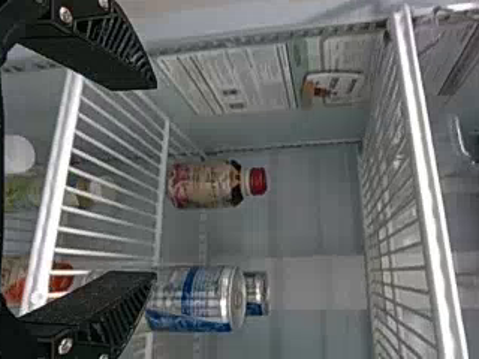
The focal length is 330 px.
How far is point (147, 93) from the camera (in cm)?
40.8
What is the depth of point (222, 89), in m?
0.402
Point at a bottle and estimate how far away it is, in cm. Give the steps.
Position in the image: (208, 184)
Opposite edges: (166, 186), (266, 181)
Span in the image = √((266 - 166)² + (186 - 181)²) = 100 px
Actual span ≈ 13.3 cm
Depth = focal length · actual span / span in the image = 330 · 13.3 / 100 = 43.9 cm
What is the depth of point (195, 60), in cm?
34.8
